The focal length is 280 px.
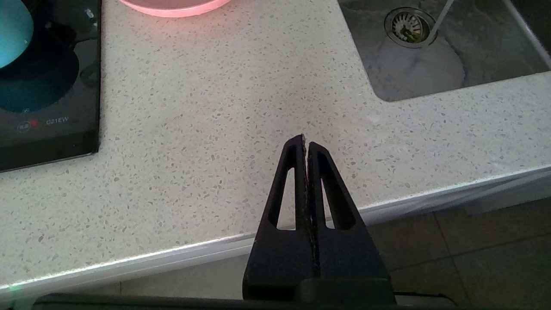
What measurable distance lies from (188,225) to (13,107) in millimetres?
242

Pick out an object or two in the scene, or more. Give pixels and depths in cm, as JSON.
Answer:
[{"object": "black hob", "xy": [69, 135], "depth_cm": 28.9}]

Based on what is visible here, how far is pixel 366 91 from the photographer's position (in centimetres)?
30.6

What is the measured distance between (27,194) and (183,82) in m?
0.19

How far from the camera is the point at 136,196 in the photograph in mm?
267

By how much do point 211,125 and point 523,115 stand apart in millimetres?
333

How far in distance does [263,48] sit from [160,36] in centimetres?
13.0

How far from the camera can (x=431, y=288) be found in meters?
1.04

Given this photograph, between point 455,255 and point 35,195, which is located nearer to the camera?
point 35,195

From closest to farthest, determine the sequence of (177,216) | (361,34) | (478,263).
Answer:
(177,216), (361,34), (478,263)

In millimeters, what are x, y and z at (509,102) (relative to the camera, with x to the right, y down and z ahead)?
(256, -62, 300)

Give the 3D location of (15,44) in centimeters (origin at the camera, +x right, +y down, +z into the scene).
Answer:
(-29.0, -12.9, 31.1)

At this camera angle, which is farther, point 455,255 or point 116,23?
point 455,255

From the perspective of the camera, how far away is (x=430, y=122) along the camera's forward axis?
292mm

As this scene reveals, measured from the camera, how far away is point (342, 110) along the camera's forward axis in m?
0.30

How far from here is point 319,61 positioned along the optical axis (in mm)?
321

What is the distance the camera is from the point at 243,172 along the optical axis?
0.889 ft

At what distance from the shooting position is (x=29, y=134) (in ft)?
0.95
